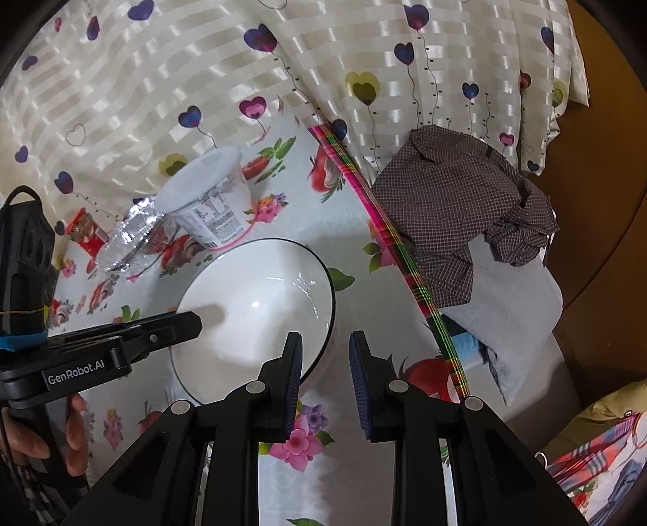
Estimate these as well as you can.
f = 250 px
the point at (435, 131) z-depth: 41.1 cm
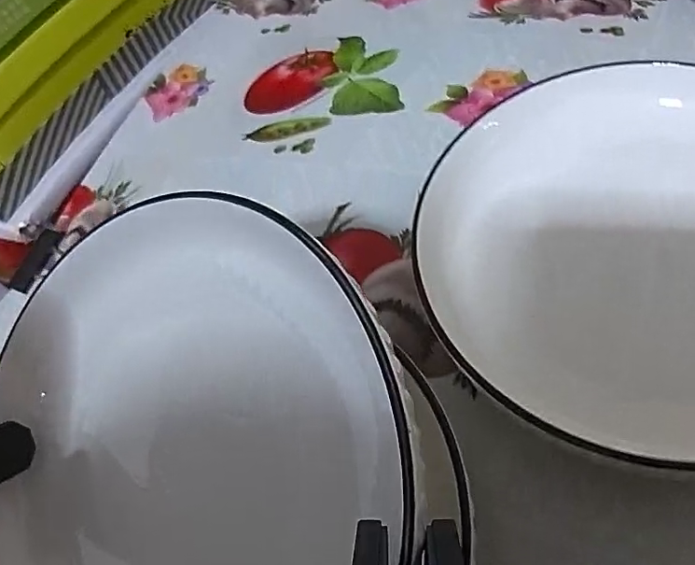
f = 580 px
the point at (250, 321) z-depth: 16.6 cm
